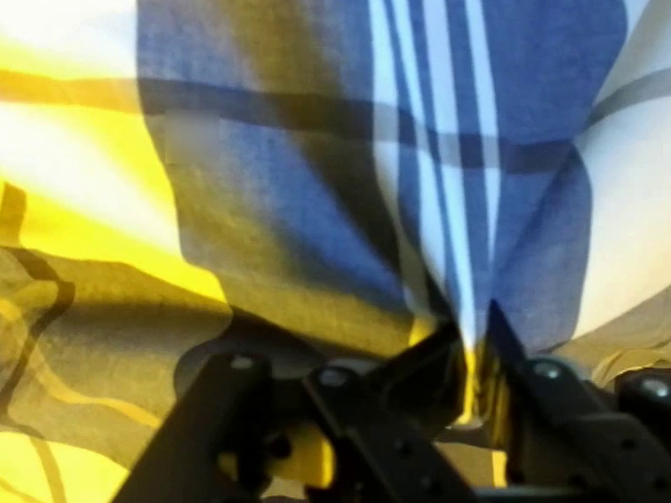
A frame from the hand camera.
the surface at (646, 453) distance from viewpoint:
9.3 cm
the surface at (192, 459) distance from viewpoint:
9.9 cm
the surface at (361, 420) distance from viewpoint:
10.8 cm
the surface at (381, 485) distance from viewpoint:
9.0 cm
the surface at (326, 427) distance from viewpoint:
11.0 cm
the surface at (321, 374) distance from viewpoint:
12.3 cm
